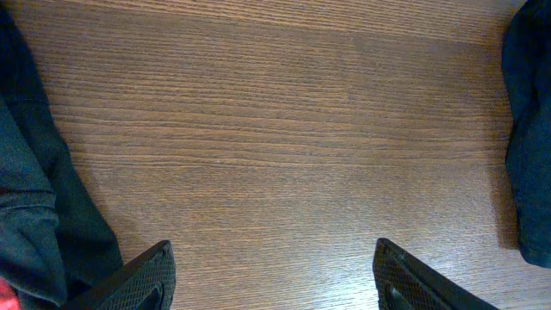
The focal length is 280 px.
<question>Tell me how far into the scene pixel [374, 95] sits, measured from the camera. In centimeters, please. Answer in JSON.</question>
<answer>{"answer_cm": 22.2}</answer>
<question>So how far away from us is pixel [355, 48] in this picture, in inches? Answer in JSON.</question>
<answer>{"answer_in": 8.6}</answer>
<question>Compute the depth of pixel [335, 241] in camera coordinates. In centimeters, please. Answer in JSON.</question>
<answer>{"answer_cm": 21.9}</answer>
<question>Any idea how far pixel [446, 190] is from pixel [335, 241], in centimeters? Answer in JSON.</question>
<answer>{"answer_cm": 10.8}</answer>
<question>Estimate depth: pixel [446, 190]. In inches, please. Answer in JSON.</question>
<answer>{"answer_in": 9.4}</answer>
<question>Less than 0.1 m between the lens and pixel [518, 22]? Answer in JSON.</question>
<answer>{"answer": false}</answer>
